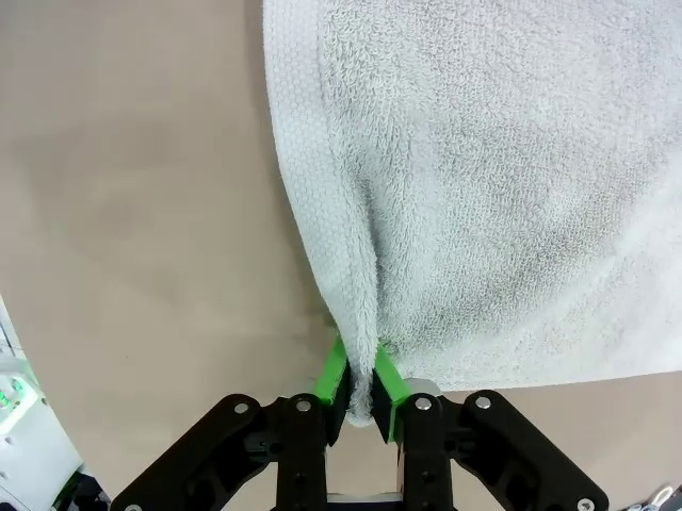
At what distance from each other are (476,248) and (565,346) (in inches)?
2.66

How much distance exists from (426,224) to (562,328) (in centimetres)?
7.6

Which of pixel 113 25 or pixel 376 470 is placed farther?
pixel 376 470

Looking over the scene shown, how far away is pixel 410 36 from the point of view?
100 millimetres

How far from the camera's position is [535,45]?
0.100 metres

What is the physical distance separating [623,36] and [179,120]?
161 millimetres

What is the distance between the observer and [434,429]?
0.092 metres

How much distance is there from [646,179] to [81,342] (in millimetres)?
262

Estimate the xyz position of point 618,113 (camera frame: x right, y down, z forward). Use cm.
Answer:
(9.8, -5.3, 10.4)

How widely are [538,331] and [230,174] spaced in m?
0.132

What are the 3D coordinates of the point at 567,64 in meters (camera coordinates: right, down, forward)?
(0.075, -0.066, 0.101)

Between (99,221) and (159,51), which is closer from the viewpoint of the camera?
(159,51)

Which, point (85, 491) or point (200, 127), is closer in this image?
point (200, 127)

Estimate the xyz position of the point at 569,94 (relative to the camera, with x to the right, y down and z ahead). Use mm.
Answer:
(76, -56, 105)

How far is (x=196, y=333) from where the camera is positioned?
15.7 cm

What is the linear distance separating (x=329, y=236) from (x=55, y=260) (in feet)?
0.422

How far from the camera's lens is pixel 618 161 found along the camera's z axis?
0.362ft

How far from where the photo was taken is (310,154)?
0.379 feet

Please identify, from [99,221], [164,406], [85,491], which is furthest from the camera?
[85,491]

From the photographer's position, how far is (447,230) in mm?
124

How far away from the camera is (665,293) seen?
0.435ft

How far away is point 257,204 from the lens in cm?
13.3

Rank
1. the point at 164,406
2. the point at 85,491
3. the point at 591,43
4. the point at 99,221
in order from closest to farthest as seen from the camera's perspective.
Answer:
the point at 591,43, the point at 99,221, the point at 164,406, the point at 85,491
